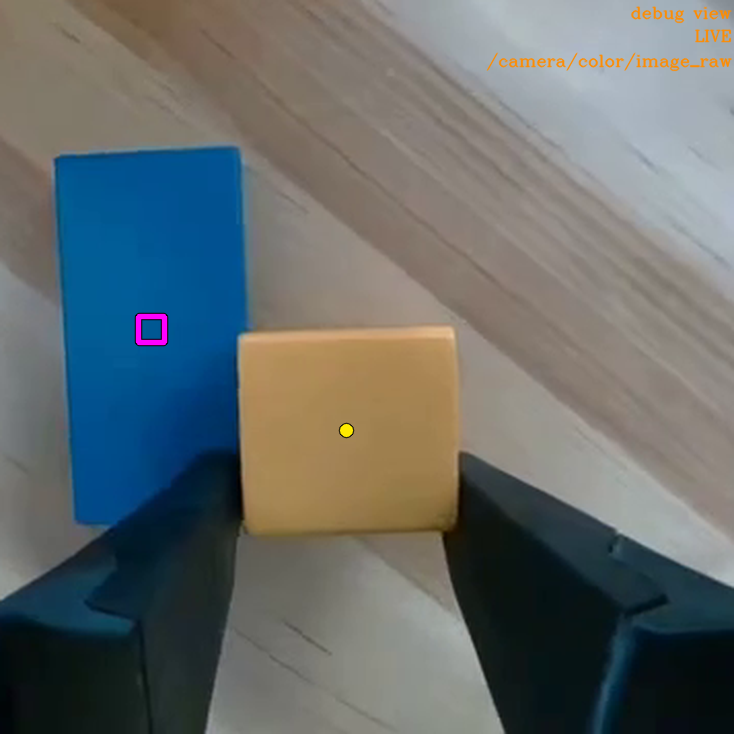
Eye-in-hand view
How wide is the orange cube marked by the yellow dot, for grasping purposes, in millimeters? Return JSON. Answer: {"value_mm": 30}
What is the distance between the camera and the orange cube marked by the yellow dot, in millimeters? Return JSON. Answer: {"value_mm": 90}
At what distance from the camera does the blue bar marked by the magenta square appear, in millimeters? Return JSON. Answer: {"value_mm": 104}
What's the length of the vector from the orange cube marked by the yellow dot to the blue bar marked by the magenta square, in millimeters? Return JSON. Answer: {"value_mm": 35}
